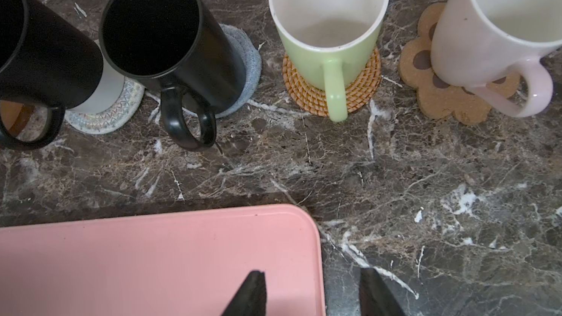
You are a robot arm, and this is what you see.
1. pointing line of jaws within 2 inches of the blue-grey woven coaster at (248, 69)
True or false?
false
2. Robot self-check: advance 3 inches in gripper direction; still short of the white-pink mug at (516, 3)? True or false?
true
3. Give the vertical distance between the gripper's pointing direction and the white-pink mug at (516, 3) in the hand-mounted camera view. Answer in a sentence.
In the end effector frame, the vertical misalignment between the approach axis and the white-pink mug at (516, 3) is 3.4 inches up.
4. In the image from the wrist camera, what shift lines the gripper up on the rattan coaster at (363, 89)? Answer in a sentence.
The in-plane displacement between the gripper axis and the rattan coaster at (363, 89) amounts to 2.0 inches to the right and 0.4 inches up.
5. What's the forward offset of the whitish woven coaster at (106, 114) from the fingertips along the tool axis? Answer in a sentence.
To be level with the whitish woven coaster at (106, 114), the gripper must still advance 8.0 inches.
6. Looking at the image, how far left or right of the fingertips is the paw-shaped coaster at (442, 98)? Answer in a sentence.
Seen from the wrist camera, the paw-shaped coaster at (442, 98) is offset from the fingertips by 5.1 inches to the right.
7. how far should the hand go to the side and up or down to be in front of the light green mug at (327, 11)
Answer in a sentence.
For the TCP to aim directly at the light green mug at (327, 11), the required in-plane correction is 0.5 inches to the right and 3.2 inches up.
8. How far to go forward till I'm level with the blue-grey woven coaster at (248, 69)? Answer in a sentence.
In the gripper's forward direction, the gap from the tips to the blue-grey woven coaster at (248, 69) measures 8.6 inches.
